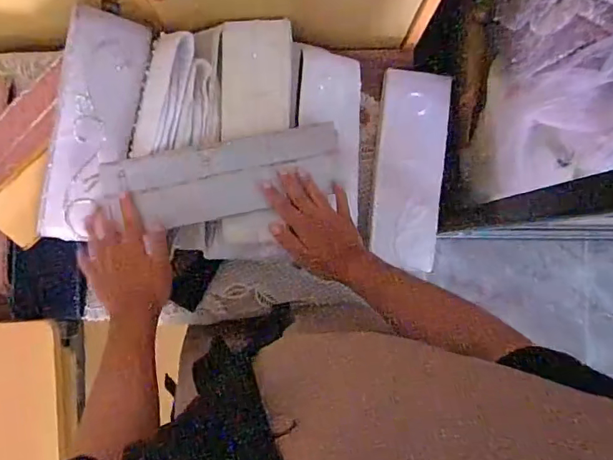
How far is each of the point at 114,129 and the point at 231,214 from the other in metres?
0.195

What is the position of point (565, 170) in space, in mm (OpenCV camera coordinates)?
(359, -83, 664)

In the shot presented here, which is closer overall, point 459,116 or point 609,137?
point 609,137

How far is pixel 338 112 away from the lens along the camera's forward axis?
2.173 ft

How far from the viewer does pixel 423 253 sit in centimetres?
65.4

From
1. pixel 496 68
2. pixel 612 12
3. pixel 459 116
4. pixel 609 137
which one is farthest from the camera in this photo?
pixel 459 116

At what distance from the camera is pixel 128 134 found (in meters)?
0.647

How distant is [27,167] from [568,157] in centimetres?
72.6

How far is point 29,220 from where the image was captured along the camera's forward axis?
0.650 meters

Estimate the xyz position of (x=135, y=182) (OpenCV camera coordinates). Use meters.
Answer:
(-0.210, -0.059, 0.589)

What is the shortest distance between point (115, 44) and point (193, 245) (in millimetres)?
273

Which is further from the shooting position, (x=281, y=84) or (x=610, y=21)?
(x=281, y=84)

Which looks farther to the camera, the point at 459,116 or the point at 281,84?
the point at 459,116

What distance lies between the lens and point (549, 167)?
0.634 meters

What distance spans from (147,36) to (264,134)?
201mm

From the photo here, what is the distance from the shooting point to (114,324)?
1.794 feet

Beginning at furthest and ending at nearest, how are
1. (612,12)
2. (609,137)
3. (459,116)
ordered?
(459,116) → (609,137) → (612,12)

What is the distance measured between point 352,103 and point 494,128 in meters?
0.205

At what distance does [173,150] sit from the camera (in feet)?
1.943

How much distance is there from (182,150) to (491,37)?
0.429 meters

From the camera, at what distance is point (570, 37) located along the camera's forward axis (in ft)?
1.759

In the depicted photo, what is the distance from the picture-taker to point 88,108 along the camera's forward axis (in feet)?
2.006

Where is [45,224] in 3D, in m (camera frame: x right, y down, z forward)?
(-0.341, -0.007, 0.624)
